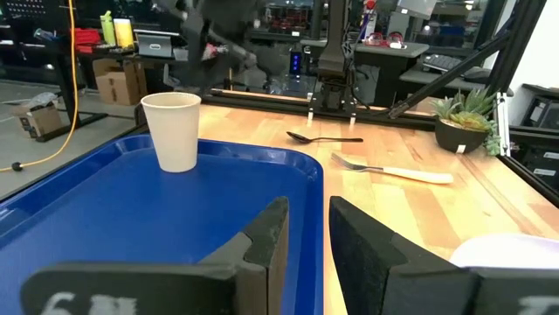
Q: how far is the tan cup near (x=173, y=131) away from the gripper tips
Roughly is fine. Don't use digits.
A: thirty-five centimetres
